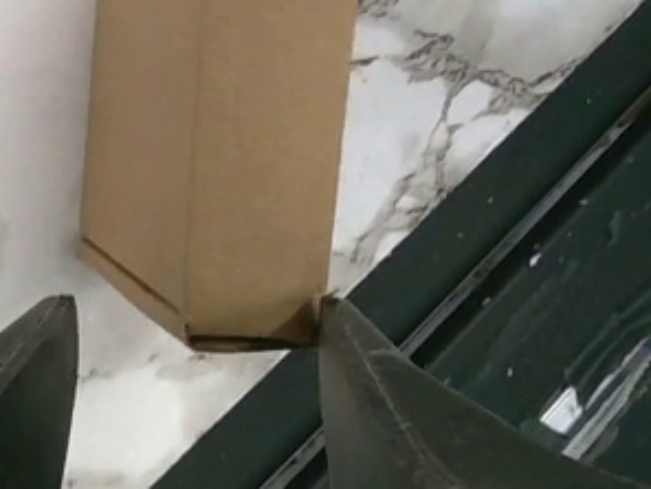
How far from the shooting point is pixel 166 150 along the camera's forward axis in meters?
0.151

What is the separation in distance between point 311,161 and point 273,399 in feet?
0.396

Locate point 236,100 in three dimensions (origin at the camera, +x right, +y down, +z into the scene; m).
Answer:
(-0.015, -0.024, 0.139)

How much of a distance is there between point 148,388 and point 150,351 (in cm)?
1.0

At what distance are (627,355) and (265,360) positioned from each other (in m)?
0.136

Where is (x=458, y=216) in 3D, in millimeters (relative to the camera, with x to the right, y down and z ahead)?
(40, -9, 268)

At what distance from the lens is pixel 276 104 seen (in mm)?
141

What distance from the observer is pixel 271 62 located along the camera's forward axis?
0.140 m

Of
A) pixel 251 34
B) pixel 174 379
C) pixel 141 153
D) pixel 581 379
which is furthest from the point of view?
pixel 581 379

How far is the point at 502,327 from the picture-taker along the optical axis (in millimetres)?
283

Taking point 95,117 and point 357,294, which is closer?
point 95,117

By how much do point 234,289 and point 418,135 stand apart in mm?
123

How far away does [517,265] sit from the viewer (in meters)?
0.283

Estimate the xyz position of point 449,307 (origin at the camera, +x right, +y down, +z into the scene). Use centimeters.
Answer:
(3.8, 1.9, 27.4)

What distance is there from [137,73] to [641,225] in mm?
198

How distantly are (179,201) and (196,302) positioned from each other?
17 mm

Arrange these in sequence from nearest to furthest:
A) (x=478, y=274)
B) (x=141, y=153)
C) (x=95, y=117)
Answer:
(x=141, y=153)
(x=95, y=117)
(x=478, y=274)

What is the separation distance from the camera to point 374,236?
25.2cm

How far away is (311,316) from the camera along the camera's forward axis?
15.1 centimetres

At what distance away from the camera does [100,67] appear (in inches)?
7.73

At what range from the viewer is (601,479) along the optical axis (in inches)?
3.03

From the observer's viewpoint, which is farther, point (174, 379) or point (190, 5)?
point (174, 379)

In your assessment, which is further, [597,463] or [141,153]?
[597,463]
